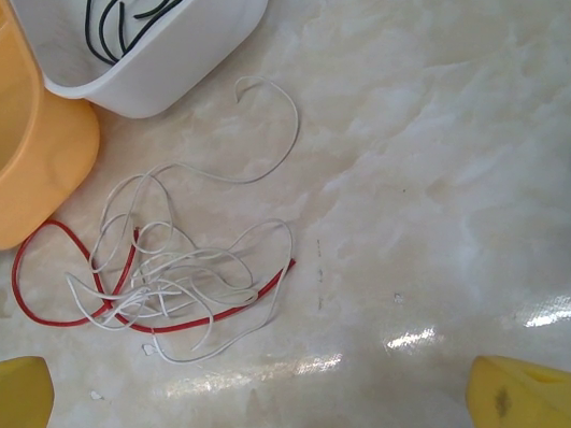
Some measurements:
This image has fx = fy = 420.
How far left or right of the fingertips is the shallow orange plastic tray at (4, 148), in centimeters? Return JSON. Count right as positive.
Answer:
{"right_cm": -21.8}
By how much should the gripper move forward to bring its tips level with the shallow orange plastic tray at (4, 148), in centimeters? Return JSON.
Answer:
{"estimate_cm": 28.5}
